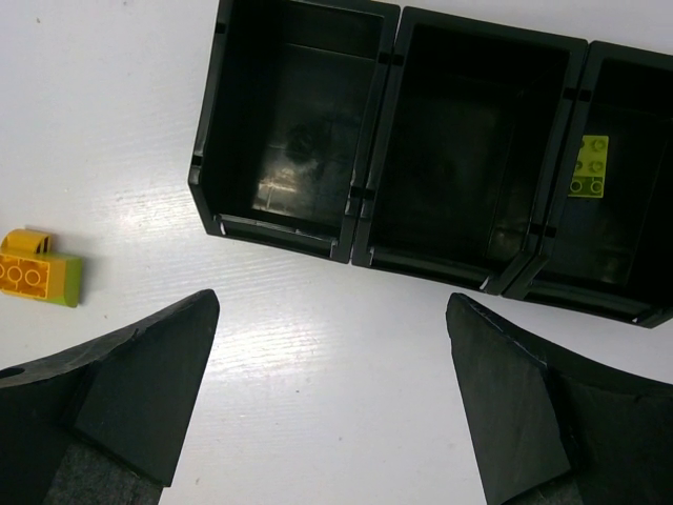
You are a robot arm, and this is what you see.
Prompt: Is the lime lego near (589, 167) less than 20 in from the camera? Yes or no?
Response: Yes

Prompt: Need depth of the spot at (239, 215) from the camera. (in inches)
Response: 13.8

Prompt: quick q: the spot at (496, 401) farther from cam than the spot at (424, 321)? Yes or no?
Response: No

Prompt: Depth-wise, which is further back, the spot at (19, 179) or the spot at (21, 400)?
Response: spot at (19, 179)

Prompt: Depth reading at the spot at (246, 307)? (in inches)
Response: 14.6

Prompt: How far from the camera would you say the spot at (345, 163) is? (in inches)
Response: 13.8

